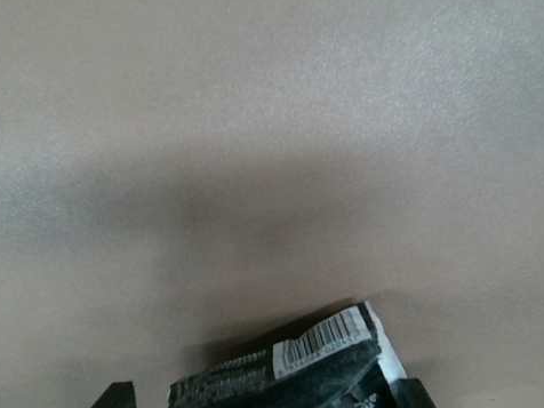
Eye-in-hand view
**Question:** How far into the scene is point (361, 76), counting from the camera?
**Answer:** 14.3cm

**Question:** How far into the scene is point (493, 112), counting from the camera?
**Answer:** 14.1cm

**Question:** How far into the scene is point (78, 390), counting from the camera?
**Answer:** 16.8cm

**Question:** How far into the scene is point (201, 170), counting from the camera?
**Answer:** 15.1cm

